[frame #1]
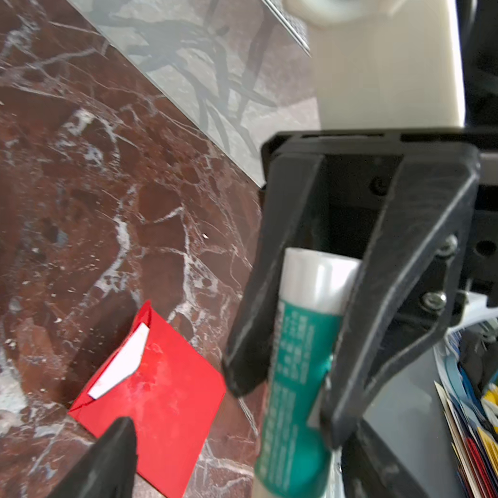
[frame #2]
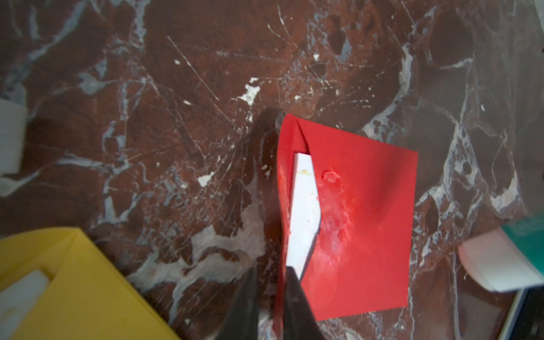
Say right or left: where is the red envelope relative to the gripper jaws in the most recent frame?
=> right
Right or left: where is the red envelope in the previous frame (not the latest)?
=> left
